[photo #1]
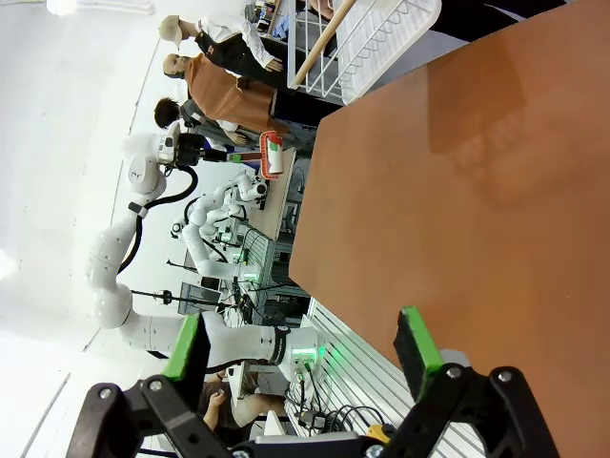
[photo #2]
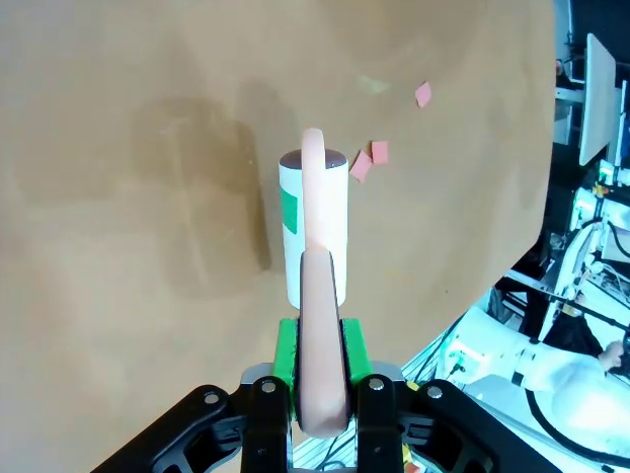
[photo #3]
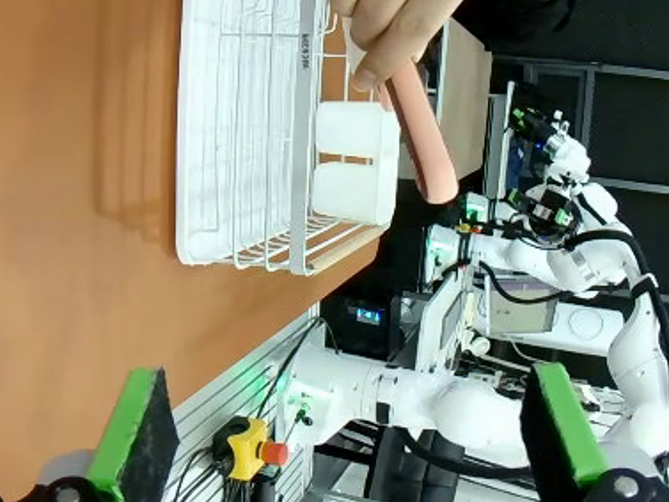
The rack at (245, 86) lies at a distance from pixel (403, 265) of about 1582 millimeters.
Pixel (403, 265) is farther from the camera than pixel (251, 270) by 1440 millimeters.
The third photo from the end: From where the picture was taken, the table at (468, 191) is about 513 millimeters away.
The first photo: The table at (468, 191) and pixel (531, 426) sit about 500 millimeters from each other.
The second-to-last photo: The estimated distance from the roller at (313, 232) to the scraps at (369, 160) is 168 millimeters.
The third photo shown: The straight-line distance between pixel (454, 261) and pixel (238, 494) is 1403 millimeters.
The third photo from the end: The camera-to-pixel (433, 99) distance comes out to 652 millimeters.
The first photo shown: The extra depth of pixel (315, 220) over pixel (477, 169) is 721 millimeters.
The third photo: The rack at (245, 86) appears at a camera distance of 712 millimeters.
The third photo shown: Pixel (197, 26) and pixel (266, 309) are 399 millimeters apart.
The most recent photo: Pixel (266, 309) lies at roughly 858 millimeters from the camera.
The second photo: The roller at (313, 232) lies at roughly 170 millimeters from the camera.
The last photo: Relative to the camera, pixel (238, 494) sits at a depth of 1077 millimeters.
